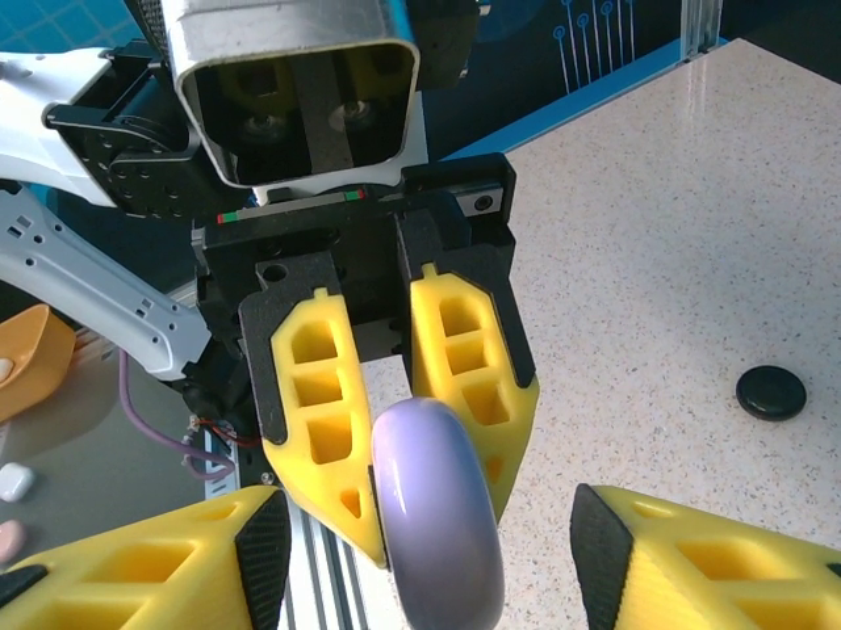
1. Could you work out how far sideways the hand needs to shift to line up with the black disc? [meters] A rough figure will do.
right by 0.28 m
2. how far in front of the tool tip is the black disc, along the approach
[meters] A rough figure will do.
0.28 m
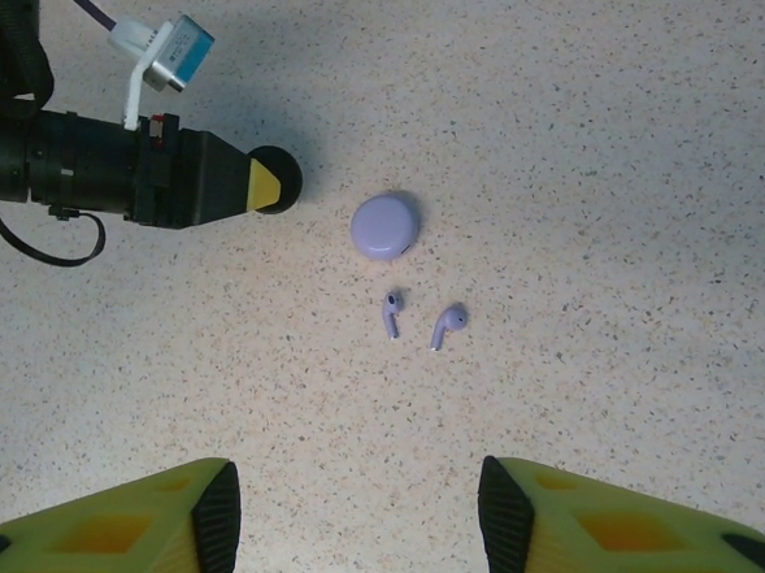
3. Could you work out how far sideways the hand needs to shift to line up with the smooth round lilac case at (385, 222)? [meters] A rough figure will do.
right by 0.02 m
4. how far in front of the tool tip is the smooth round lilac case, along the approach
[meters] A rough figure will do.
0.28 m
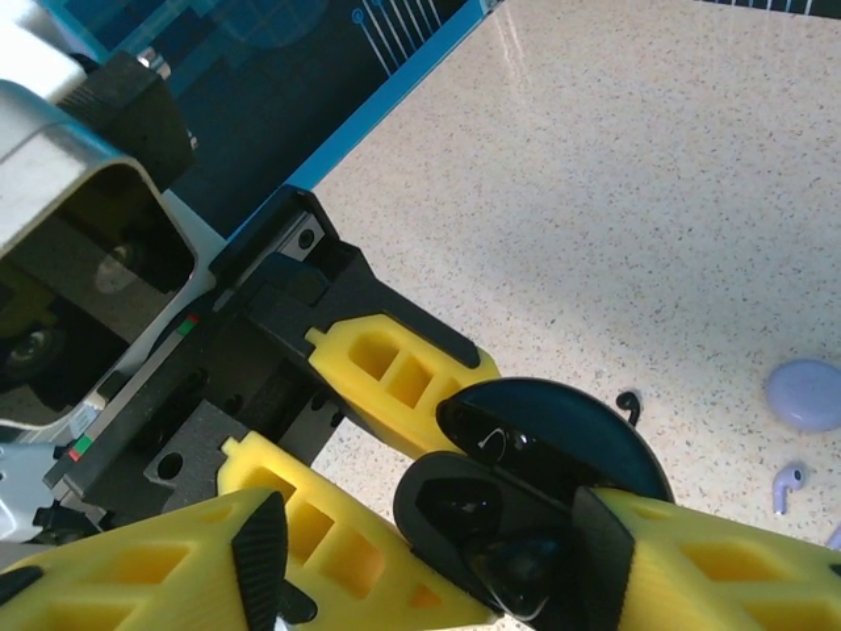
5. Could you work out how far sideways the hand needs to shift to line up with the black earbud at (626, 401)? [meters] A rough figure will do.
right by 0.15 m
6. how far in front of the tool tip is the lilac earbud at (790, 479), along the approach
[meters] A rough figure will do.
0.18 m
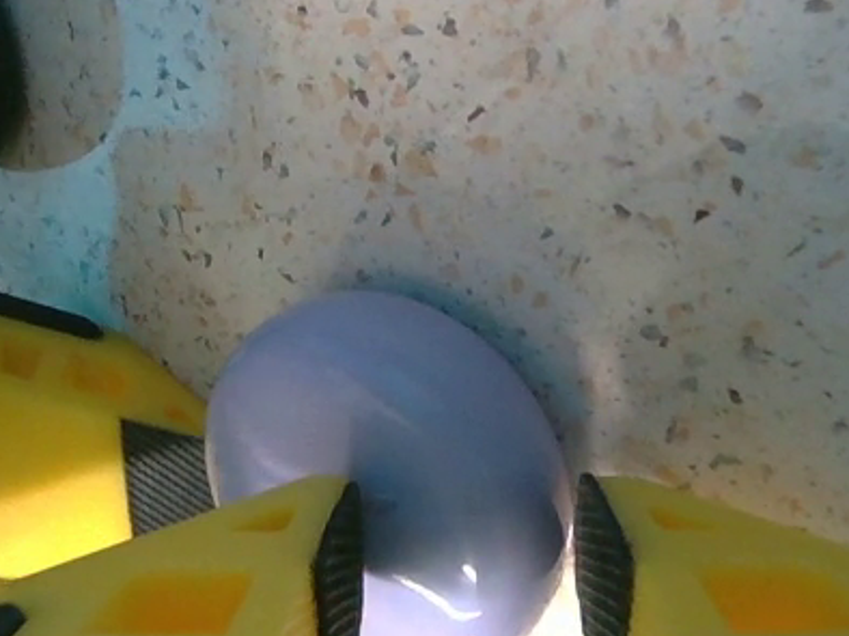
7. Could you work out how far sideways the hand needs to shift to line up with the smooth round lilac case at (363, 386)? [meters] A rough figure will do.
left by 0.01 m
